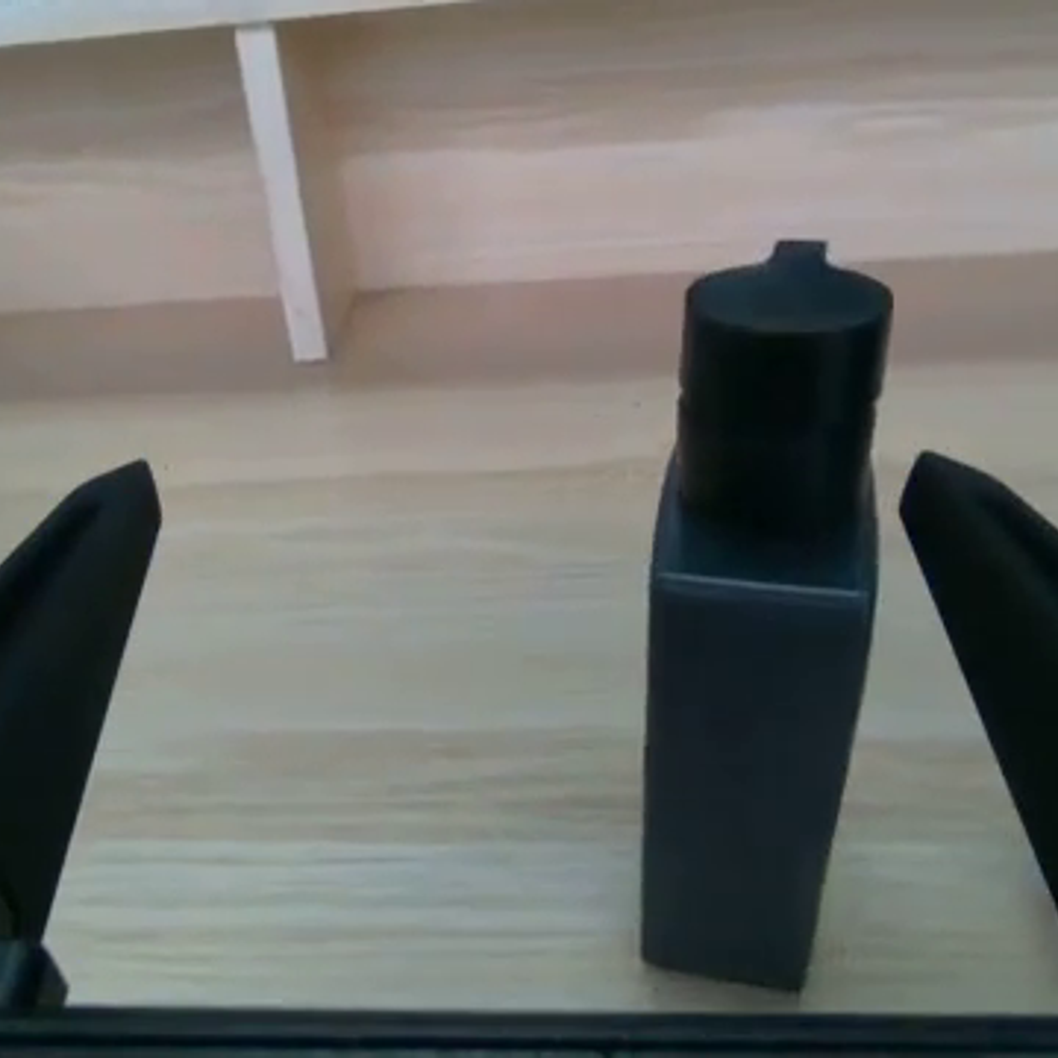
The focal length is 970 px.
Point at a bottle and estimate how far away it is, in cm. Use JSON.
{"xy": [765, 733], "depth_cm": 15.4}
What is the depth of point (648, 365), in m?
0.415
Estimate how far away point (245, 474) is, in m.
0.381
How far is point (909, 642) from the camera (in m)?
0.261
